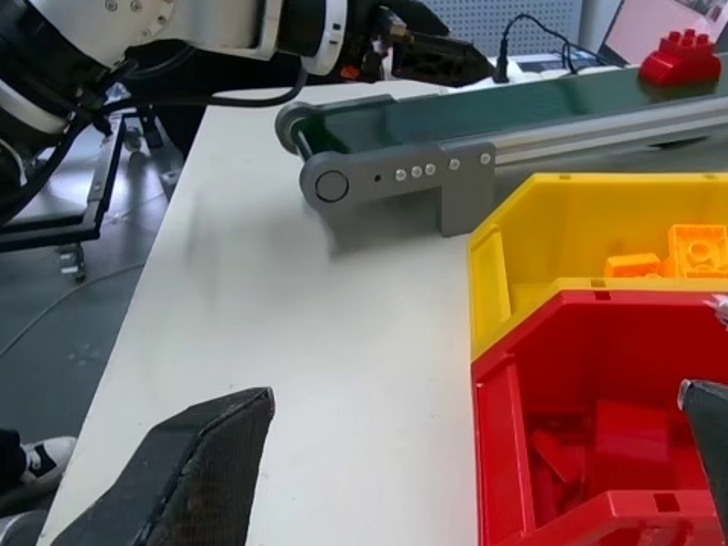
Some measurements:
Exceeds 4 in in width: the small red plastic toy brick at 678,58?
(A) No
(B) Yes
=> (A) No
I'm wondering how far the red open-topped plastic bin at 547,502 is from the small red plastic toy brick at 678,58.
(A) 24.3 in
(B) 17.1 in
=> (B) 17.1 in
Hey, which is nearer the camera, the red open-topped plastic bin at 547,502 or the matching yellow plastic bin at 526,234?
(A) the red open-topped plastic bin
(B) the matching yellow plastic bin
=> (A) the red open-topped plastic bin
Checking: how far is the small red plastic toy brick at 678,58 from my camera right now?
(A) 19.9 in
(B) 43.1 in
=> (A) 19.9 in
